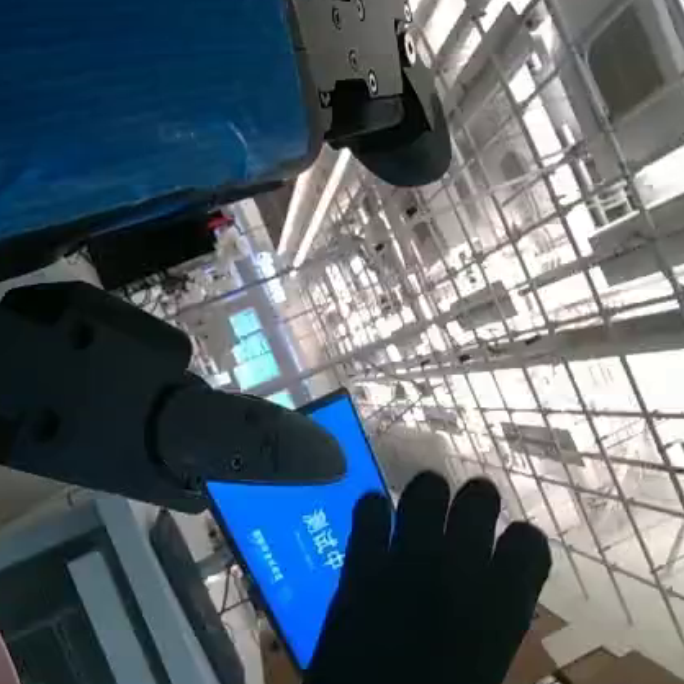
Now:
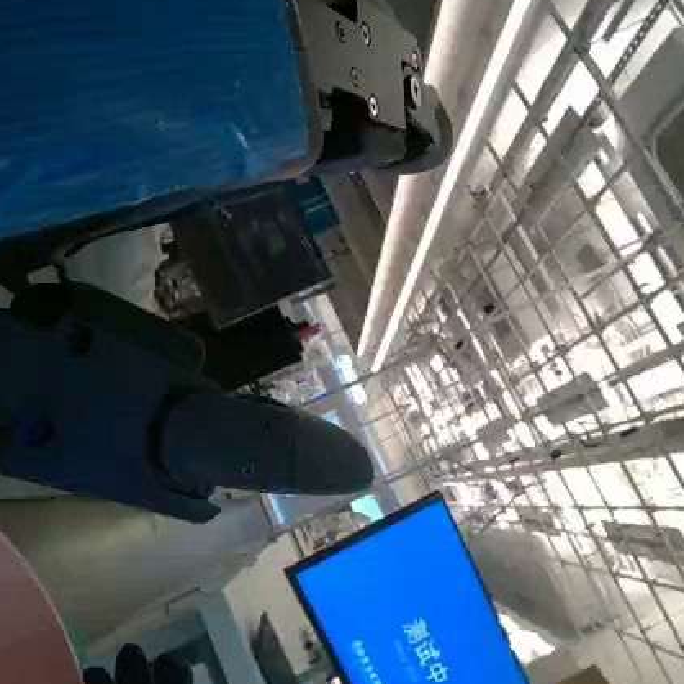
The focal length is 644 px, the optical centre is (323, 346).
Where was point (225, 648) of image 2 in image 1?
[122, 541]
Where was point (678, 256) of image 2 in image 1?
[597, 169]
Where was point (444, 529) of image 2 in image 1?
[348, 425]
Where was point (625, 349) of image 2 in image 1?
[538, 259]
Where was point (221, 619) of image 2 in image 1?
[118, 510]
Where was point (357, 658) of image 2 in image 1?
[257, 547]
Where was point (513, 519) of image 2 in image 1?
[419, 418]
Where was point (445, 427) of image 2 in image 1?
[361, 329]
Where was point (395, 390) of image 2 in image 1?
[314, 289]
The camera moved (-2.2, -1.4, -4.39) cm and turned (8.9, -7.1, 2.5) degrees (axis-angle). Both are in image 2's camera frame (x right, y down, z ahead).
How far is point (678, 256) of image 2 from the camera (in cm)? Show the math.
Match in image 1: (597, 169)
Lens distortion: small
With the camera's turn undone = (597, 169) rotated by (-8.9, 7.1, -2.5) degrees = (680, 252)
Shift in y = 252 - 256 = -4 px, too small to triangulate
Depth by eye: about 319.8 cm
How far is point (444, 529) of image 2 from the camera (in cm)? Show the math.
Match in image 1: (348, 425)
Lens distortion: small
With the camera's turn undone = (348, 425) rotated by (-8.9, 7.1, -2.5) degrees = (437, 528)
Shift in x = 437 - 444 = -7 px, too small to triangulate
Depth by eye: about 128.7 cm
